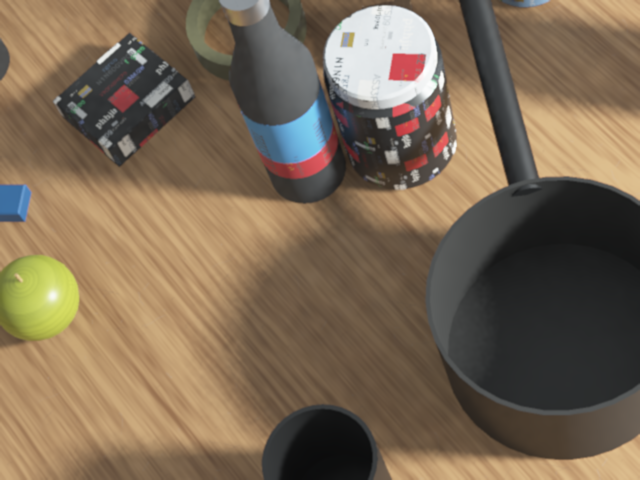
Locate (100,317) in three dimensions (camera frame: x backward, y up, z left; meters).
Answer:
(-1.115, -0.058, 0.166)

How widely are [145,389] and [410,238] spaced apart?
0.225m

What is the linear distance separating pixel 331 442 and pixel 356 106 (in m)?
0.232

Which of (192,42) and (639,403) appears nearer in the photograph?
(639,403)

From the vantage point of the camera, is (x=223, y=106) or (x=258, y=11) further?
(x=223, y=106)

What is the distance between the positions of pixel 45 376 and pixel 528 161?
15.41 inches

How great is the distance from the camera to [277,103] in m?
1.004

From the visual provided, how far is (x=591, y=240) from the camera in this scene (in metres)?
1.056

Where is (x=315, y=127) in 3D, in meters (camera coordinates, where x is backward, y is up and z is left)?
(-1.049, 0.080, 0.003)

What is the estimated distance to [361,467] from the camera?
1.021 m

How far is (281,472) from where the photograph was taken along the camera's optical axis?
0.979 m

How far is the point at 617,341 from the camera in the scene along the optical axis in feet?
3.375

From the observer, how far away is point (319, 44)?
1.192 metres

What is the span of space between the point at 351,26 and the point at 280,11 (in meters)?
0.190

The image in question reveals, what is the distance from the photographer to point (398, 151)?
1.062 m

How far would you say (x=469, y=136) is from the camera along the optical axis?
1129mm
